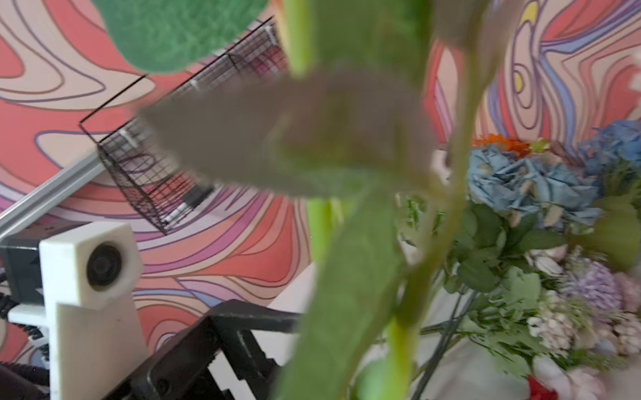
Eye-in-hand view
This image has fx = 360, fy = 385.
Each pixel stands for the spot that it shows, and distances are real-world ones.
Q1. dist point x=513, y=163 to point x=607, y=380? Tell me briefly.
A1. Estimated: 23.2 centimeters.

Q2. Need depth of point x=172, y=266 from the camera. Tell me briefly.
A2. Close to 67.7 centimeters.

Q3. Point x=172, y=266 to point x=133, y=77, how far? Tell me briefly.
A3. Straight line: 31.3 centimeters.

